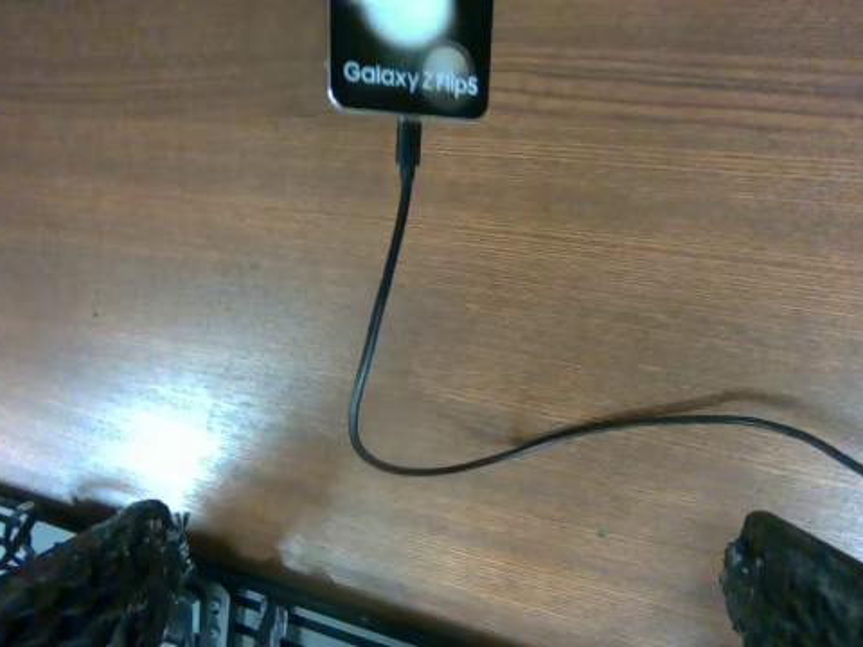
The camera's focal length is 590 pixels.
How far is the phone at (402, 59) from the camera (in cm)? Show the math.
True size ≈ 6.7 cm
Opposite edges: (329, 59), (489, 59)
Size in pixels = 489 − 329 = 160 px
Distance from the camera = focal length × true size / size in pixels = 590 × 6.7 / 160 = 24.7 cm
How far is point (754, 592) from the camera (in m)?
0.090
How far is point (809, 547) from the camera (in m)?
0.078
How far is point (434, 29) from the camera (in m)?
0.242
